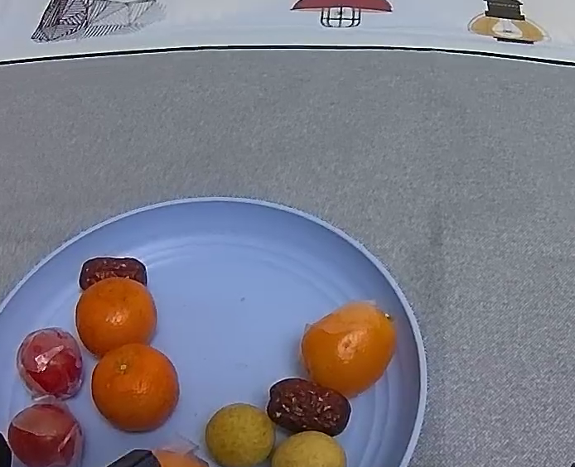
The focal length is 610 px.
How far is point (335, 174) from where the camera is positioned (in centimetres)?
36.1

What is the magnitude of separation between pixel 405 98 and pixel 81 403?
282 mm

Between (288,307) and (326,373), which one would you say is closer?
(326,373)

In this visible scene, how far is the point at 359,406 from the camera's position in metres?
0.244

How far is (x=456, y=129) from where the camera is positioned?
385mm

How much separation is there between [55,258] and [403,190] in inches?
7.49

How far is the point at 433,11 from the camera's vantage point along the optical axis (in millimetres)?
490

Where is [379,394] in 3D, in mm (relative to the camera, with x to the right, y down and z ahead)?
(37, 65, 244)

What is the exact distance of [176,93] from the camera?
0.435 metres

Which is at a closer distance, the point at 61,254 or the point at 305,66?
the point at 61,254

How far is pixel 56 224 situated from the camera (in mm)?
349

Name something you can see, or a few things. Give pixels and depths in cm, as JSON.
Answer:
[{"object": "light blue plate", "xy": [239, 232], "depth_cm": 31.4}]

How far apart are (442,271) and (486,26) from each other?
272 mm

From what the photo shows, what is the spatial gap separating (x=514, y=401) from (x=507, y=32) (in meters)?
0.336

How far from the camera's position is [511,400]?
0.814 feet

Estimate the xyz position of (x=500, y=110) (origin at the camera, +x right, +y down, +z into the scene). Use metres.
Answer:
(0.141, -0.085, 0.397)

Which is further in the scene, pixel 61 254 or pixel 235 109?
pixel 235 109

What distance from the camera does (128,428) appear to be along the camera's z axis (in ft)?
0.789
